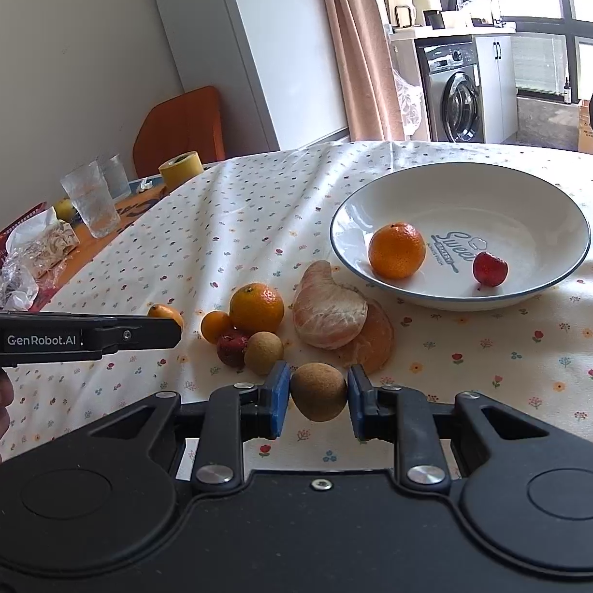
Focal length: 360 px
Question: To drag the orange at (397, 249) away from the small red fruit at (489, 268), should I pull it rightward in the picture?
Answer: no

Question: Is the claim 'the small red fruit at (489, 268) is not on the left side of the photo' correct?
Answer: yes

